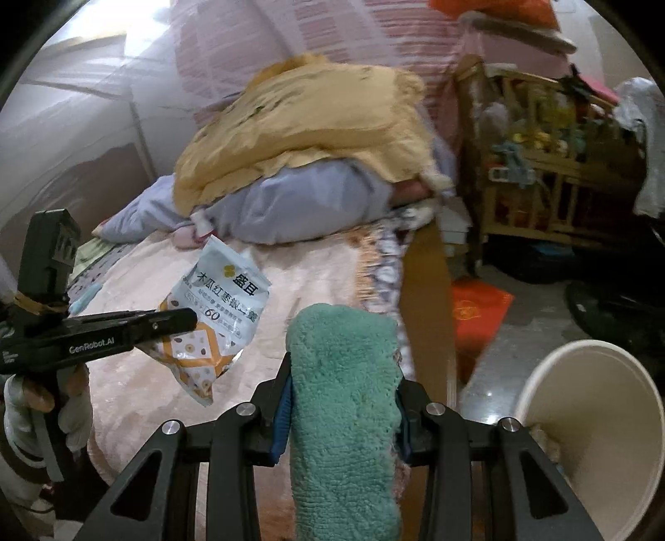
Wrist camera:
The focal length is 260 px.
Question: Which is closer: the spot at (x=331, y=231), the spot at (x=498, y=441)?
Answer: The spot at (x=498, y=441) is in front.

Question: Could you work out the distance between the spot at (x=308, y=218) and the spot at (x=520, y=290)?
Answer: ~909 millimeters

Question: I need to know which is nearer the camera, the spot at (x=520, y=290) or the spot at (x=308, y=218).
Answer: The spot at (x=308, y=218) is in front.

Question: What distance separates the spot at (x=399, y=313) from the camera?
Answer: 296 millimeters, roughly.

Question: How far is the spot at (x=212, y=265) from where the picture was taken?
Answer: The spot at (x=212, y=265) sits about 199 millimeters away.

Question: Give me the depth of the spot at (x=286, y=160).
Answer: Depth: 389 millimeters.

